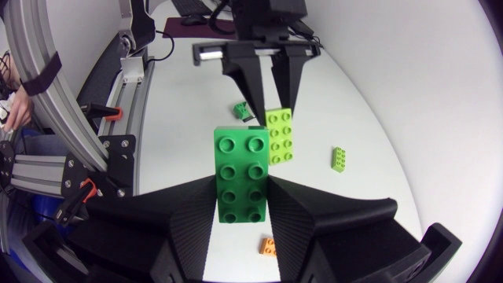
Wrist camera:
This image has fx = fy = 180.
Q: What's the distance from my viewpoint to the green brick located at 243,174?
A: about 10.1 cm
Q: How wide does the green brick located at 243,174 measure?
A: about 3.0 cm
